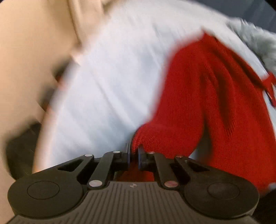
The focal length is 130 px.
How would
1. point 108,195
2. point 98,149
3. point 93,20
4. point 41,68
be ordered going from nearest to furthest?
point 108,195 < point 98,149 < point 41,68 < point 93,20

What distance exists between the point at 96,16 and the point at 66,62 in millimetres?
423

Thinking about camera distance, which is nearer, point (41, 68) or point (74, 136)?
point (74, 136)

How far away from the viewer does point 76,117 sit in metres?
0.293

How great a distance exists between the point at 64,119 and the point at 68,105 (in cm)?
4.0

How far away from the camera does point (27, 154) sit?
34.2 cm

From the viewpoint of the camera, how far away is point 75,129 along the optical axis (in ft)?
0.916

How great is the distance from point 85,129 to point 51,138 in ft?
0.319

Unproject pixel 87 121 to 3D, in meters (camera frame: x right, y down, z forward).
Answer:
(-0.107, 0.010, 0.288)

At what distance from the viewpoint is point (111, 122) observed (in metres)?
0.285

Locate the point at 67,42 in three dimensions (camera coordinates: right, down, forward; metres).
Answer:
(-0.518, -0.592, 0.779)

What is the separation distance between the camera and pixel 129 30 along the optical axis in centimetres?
43.2

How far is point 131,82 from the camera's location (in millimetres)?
328

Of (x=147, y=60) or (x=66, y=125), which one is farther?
(x=147, y=60)

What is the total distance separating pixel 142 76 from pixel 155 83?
40mm

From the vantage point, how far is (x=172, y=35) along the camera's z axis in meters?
0.432

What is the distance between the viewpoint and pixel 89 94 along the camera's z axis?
1.038ft
